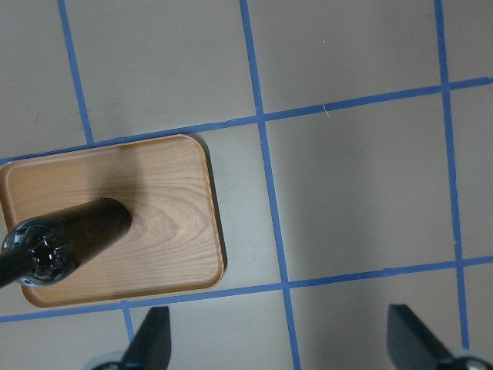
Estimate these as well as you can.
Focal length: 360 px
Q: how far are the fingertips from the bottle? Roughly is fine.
28cm
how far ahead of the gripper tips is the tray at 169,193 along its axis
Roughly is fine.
35cm
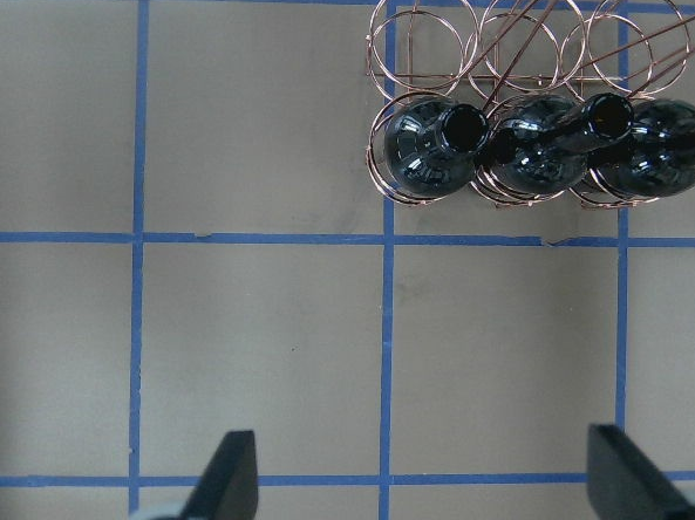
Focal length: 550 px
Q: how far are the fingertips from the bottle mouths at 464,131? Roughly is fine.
17cm
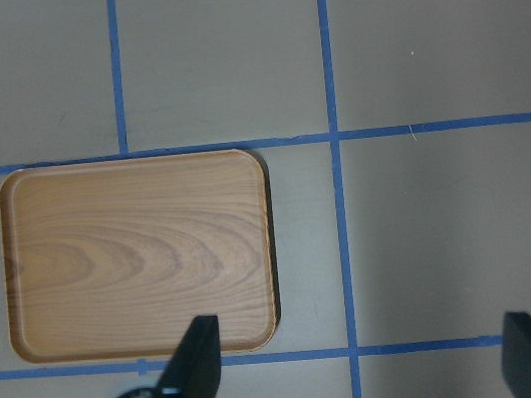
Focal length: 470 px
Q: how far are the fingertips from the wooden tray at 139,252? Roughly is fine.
44cm
